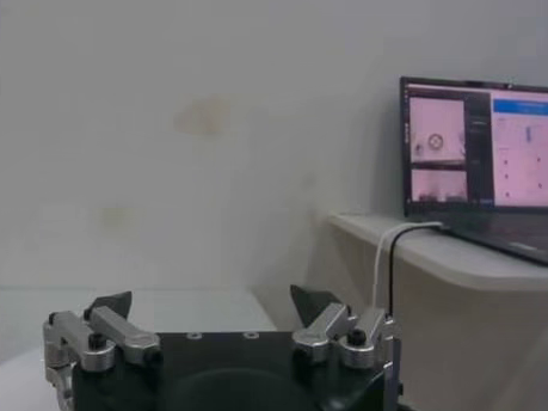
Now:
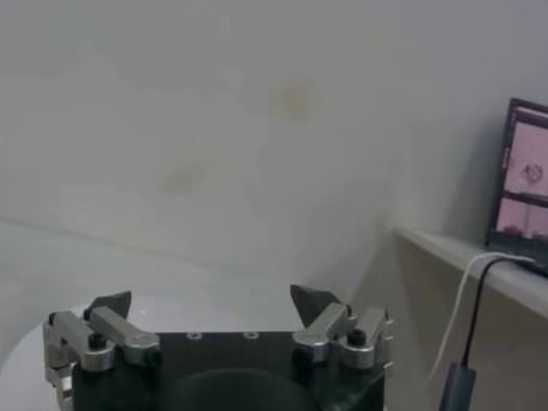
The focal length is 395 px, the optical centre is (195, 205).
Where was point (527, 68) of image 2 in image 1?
[408, 48]
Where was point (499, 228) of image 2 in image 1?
[414, 198]
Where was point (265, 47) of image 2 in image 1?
[165, 75]
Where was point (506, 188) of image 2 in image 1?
[413, 160]
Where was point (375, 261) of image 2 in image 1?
[315, 251]
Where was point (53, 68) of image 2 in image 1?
out of view
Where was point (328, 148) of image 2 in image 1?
[246, 156]
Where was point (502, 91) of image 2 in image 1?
[391, 72]
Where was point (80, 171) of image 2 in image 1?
[14, 226]
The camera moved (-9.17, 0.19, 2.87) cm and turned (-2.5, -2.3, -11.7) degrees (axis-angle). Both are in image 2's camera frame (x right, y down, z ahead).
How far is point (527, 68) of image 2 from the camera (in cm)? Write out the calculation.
Match in image 1: (408, 48)
Lens distortion: small
With the camera's turn undone = (408, 48) rotated by (2.5, 2.3, 11.7) degrees = (463, 74)
Disparity in x = 463 - 527 = -64 px
Pixels from centre = 463 - 195 = 268 px
Depth = (focal length · move right - pixels from centre · move ahead) / disparity = (395 · (-9.17) - 268 · 2.87) / (-64) = (-3622.15 - 769.16) / (-64) = -4391.31 / (-64) = 68.6 cm
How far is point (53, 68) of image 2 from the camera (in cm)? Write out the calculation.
Match in image 1: out of view, so can't triangulate
Estimated depth ≈ 65.0 cm
